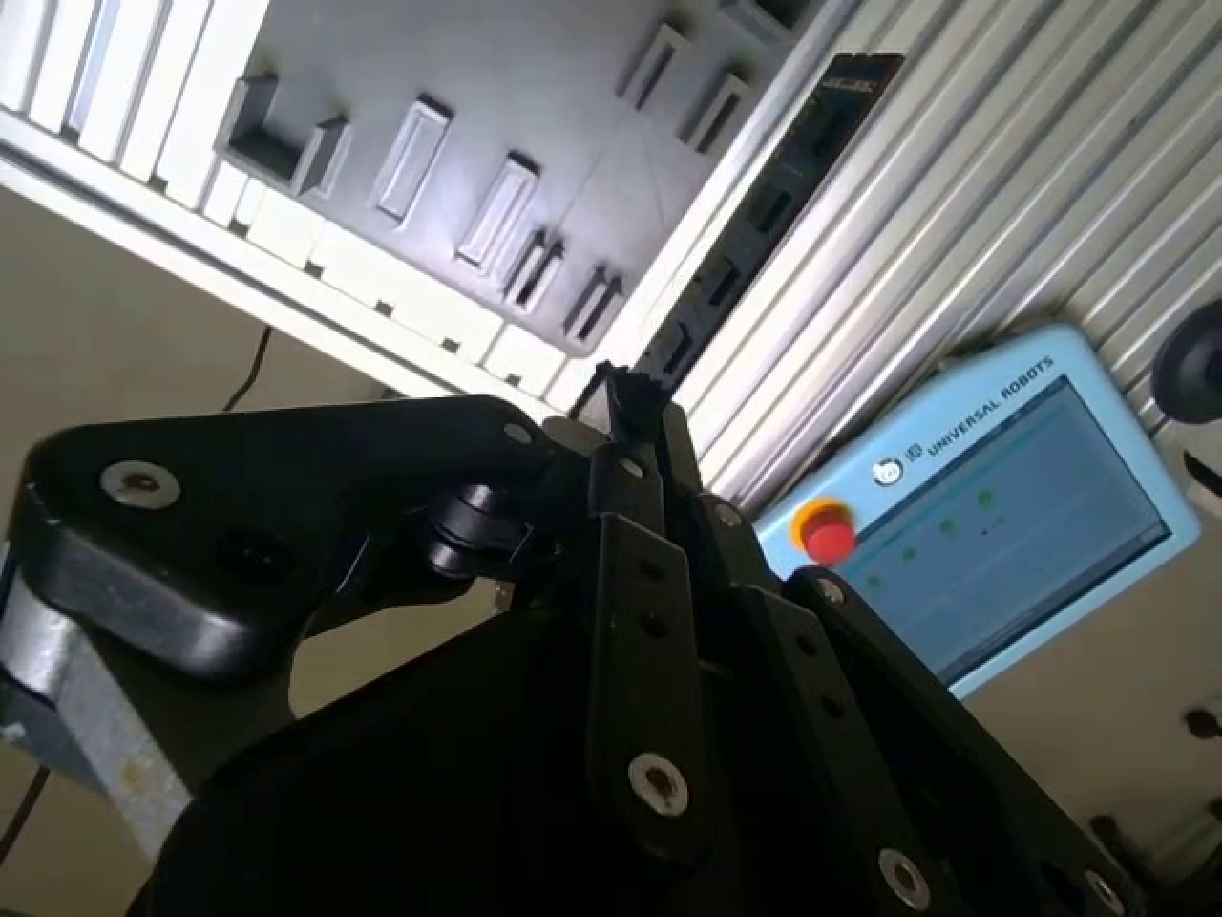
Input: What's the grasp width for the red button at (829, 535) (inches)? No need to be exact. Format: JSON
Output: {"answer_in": 1}
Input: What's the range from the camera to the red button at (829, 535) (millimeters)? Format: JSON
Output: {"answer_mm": 419}
